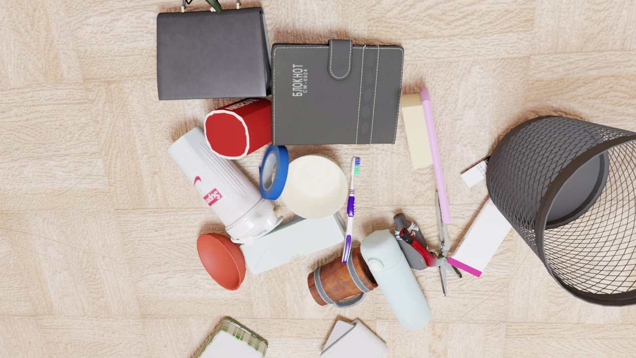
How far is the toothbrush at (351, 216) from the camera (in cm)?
79.7
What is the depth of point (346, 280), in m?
0.811
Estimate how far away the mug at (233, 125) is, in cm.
74.5
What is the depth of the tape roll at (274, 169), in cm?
76.6
